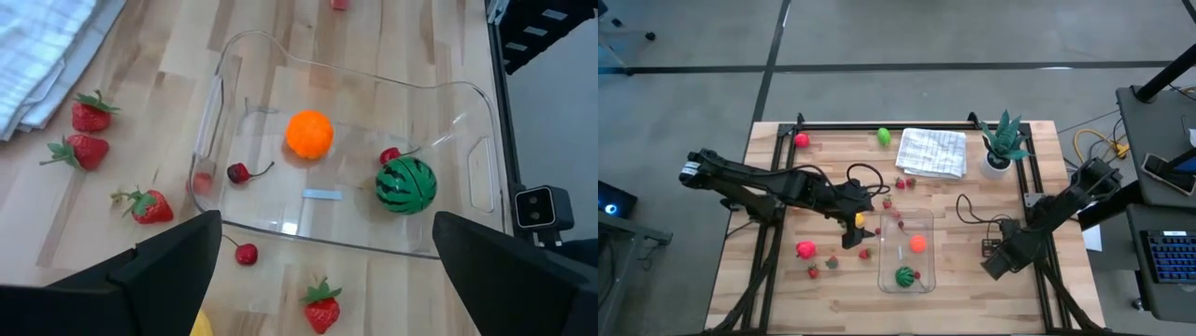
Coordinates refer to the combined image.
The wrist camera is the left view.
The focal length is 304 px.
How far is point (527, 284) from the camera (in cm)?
6.8
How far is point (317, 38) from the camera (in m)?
0.439
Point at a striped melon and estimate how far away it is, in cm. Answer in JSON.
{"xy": [406, 185], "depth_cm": 30.1}
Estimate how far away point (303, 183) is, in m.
0.353
